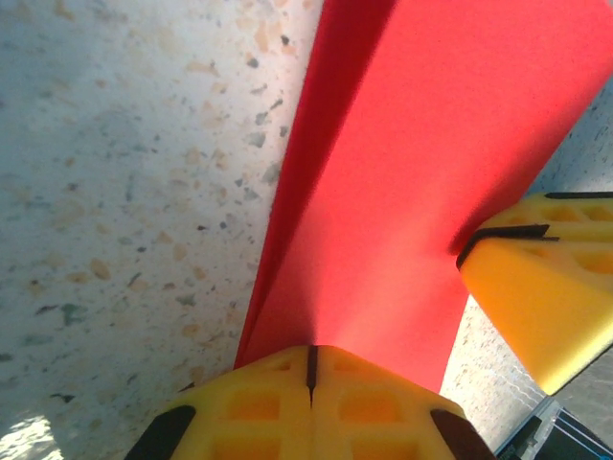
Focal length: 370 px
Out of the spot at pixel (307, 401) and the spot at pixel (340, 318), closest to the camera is the spot at pixel (307, 401).
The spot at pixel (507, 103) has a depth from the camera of 10 centimeters.
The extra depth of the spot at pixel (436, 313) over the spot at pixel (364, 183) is 5 centimeters.
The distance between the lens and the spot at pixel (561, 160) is 15 centimeters.
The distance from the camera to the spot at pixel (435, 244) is 11 centimeters.
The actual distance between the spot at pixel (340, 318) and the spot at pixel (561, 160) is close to 12 centimeters.
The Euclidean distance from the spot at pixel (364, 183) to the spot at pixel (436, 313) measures 7 centimeters.
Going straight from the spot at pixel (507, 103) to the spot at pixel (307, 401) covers 9 centimeters.
